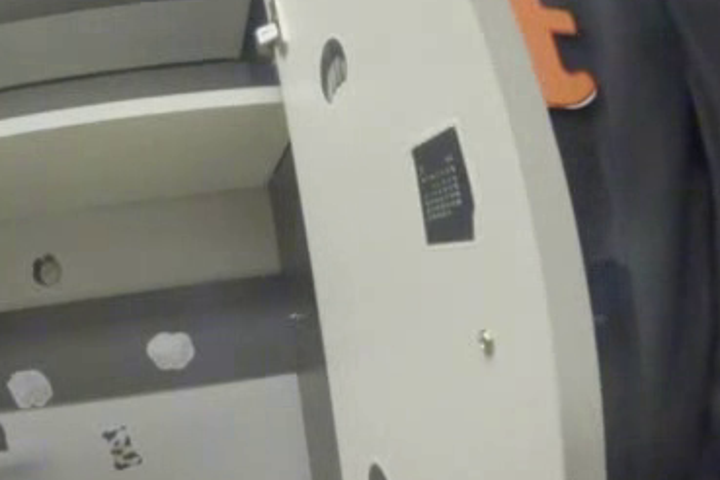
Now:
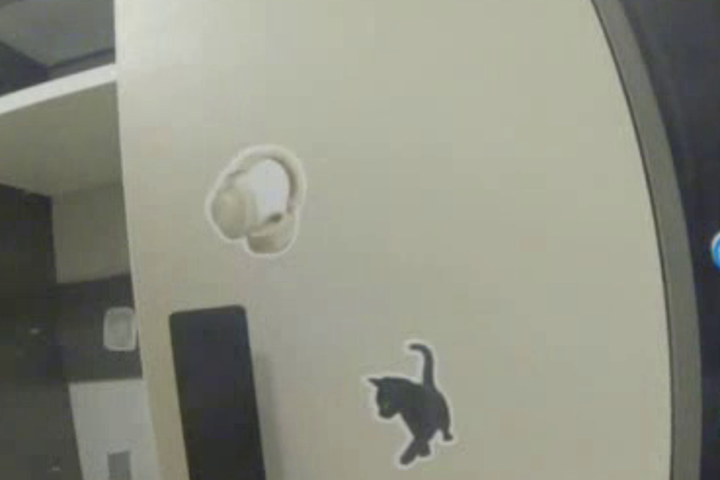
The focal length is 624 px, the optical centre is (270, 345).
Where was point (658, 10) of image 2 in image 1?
hidden
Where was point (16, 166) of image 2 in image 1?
out of view
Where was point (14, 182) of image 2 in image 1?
out of view
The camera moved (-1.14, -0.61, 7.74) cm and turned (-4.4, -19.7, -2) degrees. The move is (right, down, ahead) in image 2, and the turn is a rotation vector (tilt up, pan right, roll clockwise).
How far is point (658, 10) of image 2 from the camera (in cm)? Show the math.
Match in image 1: hidden, so can't triangulate
Depth ≈ 61.4 cm
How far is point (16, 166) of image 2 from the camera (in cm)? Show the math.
Match in image 1: out of view, so can't triangulate
Depth ≈ 52.5 cm
